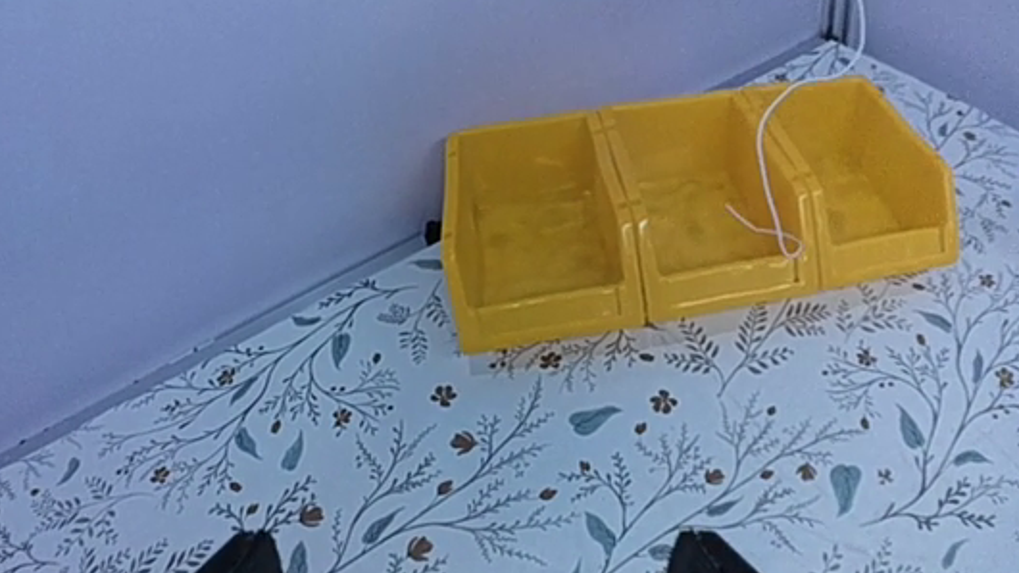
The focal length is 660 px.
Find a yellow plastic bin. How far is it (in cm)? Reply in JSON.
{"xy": [537, 235], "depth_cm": 51.4}
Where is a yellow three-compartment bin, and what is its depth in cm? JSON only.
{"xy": [860, 195], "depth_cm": 47.9}
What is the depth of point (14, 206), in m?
0.381
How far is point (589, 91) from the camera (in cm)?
58.6
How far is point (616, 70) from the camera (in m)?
0.589
